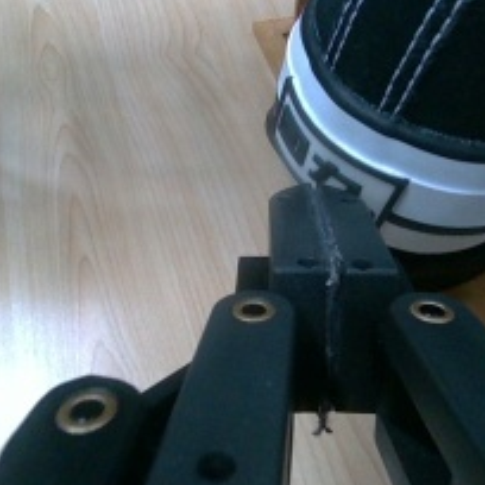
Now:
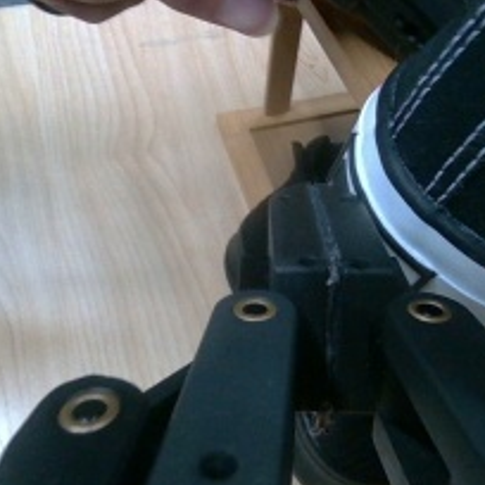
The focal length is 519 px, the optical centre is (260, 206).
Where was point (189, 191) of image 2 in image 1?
[231, 83]
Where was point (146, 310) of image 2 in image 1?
[200, 170]
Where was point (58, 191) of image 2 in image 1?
[121, 84]
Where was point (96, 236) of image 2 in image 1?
[155, 117]
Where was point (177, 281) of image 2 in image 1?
[225, 150]
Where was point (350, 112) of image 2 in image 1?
hidden
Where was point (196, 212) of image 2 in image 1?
[238, 99]
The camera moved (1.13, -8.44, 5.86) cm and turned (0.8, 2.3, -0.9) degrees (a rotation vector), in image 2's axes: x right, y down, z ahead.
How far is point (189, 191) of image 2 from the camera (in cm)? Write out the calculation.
Match in image 1: (231, 83)
Lens distortion: small
With the camera's turn undone = (231, 83) rotated by (-0.8, -2.3, 0.9) degrees = (212, 90)
Disparity in y = 90 - 191 = -101 px
Pixels from centre = 90 - 206 = -116 px
Depth = (focal length · move down - pixels from centre · move ahead) / disparity = (519 · (-8.44) - (-116) · 5.86) / (-101) = (-4380.36 - (-679.76)) / (-101) = -3700.6 / (-101) = 36.6 cm
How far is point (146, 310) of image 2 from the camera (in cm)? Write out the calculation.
Match in image 1: (200, 170)
Lens distortion: small
With the camera's turn undone = (200, 170) rotated by (-0.8, -2.3, 0.9) degrees = (179, 176)
Disparity in y = 176 - 310 = -134 px
Pixels from centre = 176 - 206 = -30 px
Depth = (focal length · move down - pixels from centre · move ahead) / disparity = (519 · (-8.44) - (-30) · 5.86) / (-134) = (-4380.36 - (-175.8)) / (-134) = -4204.56 / (-134) = 31.4 cm
